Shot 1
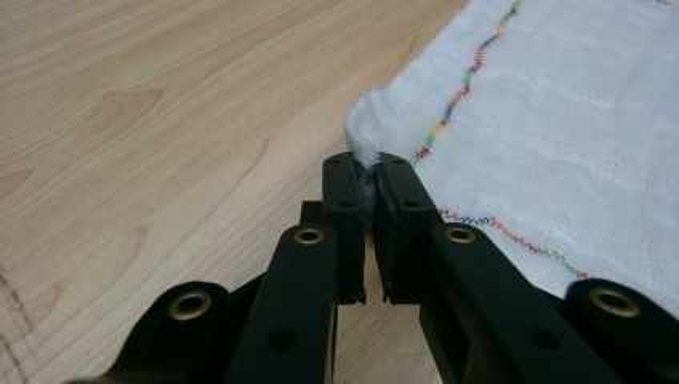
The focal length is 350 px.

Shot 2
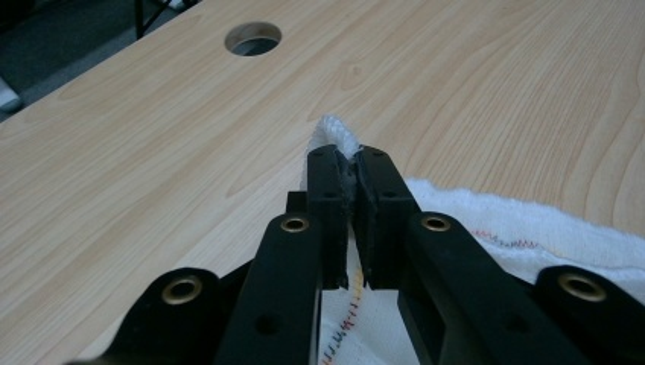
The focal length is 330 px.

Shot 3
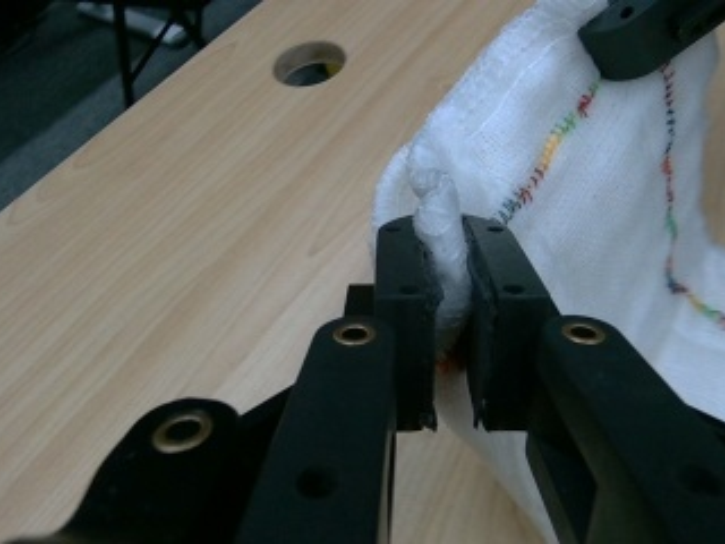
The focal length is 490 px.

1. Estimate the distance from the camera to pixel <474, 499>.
6.8 inches
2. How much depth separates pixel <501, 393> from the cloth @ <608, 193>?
2.2 inches
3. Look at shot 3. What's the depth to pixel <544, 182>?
4.5 inches
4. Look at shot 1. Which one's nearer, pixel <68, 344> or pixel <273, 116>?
pixel <68, 344>
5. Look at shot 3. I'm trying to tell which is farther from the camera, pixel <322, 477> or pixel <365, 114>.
pixel <365, 114>
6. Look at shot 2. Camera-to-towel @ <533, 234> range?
7.0 inches
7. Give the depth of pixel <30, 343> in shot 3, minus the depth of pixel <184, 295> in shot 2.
7.3 inches
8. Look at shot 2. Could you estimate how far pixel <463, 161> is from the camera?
8.1 inches
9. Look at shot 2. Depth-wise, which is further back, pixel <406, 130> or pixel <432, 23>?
pixel <432, 23>
